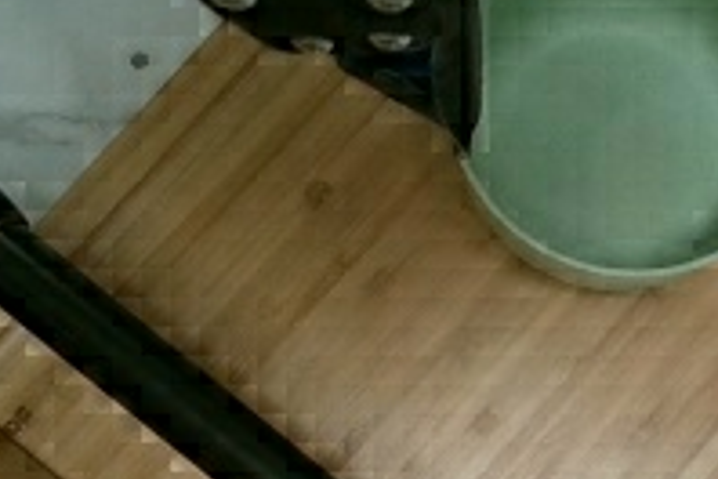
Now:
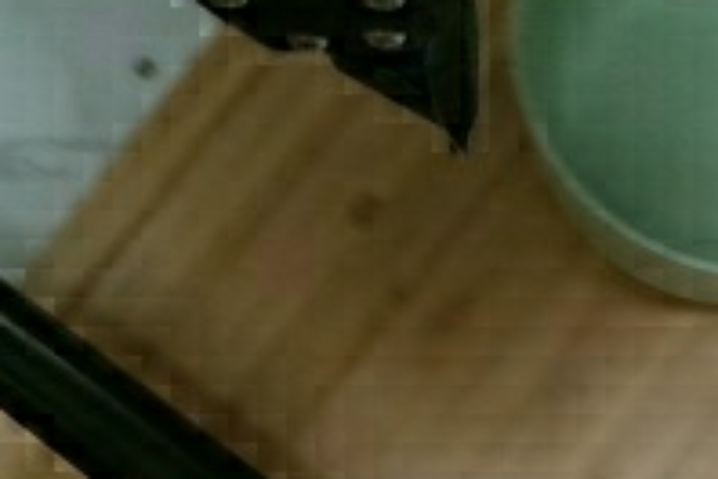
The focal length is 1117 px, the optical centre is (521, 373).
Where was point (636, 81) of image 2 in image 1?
[535, 105]
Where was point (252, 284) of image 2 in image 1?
[223, 246]
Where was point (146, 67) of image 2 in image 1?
[141, 59]
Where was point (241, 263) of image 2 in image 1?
[215, 228]
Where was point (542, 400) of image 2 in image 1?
[448, 351]
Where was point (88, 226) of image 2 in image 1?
[92, 191]
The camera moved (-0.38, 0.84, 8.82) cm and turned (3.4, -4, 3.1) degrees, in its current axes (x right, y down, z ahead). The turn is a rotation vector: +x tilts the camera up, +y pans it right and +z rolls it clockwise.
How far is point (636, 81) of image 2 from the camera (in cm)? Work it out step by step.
Match in image 1: (535, 105)
Lens distortion: small
Corrected for the turn = (535, 105) rotated by (-3.4, 4, -3.1) degrees = (600, 171)
Disparity in y = 171 - 81 = 90 px
Pixels from centre = 171 - 373 = -202 px
Depth = (focal length · move down - pixels from centre · move ahead) / disparity = (1117 · 0.84 - (-202) · 8.82) / 90 = (938.28 - (-1781.64)) / 90 = 2719.92 / 90 = 30.2 cm
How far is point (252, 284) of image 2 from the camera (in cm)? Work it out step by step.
Match in image 1: (223, 246)
Lens distortion: small
Corrected for the turn = (223, 246) rotated by (-3.4, 4, -3.1) degrees = (302, 328)
Disparity in x = 302 - 252 = 50 px
Pixels from centre = 302 - 521 = -219 px
Depth = (focal length · move right - pixels from centre · move ahead) / disparity = (1117 · (-0.38) - (-219) · 8.82) / 50 = (-424.46 - (-1931.58)) / 50 = 1507.12 / 50 = 30.1 cm
